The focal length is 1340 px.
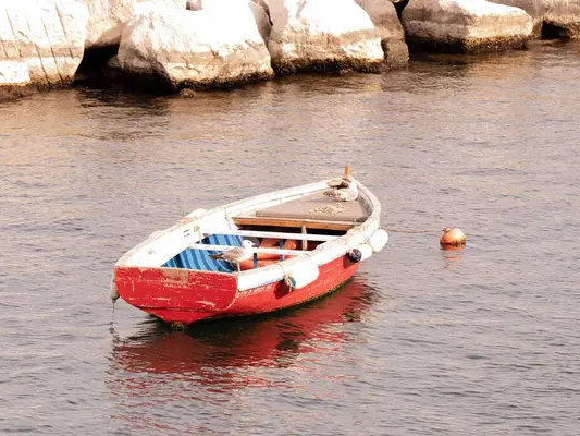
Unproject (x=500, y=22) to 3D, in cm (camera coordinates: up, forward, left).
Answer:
(769, 5272, -827)

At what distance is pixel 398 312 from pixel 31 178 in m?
13.1

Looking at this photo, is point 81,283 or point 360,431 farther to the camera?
point 81,283

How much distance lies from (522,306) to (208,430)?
8209mm

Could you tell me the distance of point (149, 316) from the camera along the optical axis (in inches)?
1009

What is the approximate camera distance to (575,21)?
55844 mm

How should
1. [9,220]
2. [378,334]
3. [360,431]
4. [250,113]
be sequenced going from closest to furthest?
[360,431]
[378,334]
[9,220]
[250,113]

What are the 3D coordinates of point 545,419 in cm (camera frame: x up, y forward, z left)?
(-320, 2134, -407)

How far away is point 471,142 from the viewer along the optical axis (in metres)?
39.7

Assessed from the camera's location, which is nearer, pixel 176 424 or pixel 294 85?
pixel 176 424

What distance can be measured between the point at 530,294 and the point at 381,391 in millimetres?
5954

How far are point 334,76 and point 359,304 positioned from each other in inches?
901

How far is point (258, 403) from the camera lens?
71.5ft

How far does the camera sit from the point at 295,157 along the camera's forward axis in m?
38.0

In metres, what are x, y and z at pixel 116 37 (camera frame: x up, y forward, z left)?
(6.35, 47.11, 6.10)

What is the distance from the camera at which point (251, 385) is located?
22.5 m

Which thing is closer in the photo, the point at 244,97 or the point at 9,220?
the point at 9,220

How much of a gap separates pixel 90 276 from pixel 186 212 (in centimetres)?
512

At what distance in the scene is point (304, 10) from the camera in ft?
155

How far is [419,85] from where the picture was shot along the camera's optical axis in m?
47.4

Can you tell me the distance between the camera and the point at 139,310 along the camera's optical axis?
2549cm

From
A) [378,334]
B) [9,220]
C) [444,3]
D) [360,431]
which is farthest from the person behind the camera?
[444,3]

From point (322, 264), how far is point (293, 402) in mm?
4472
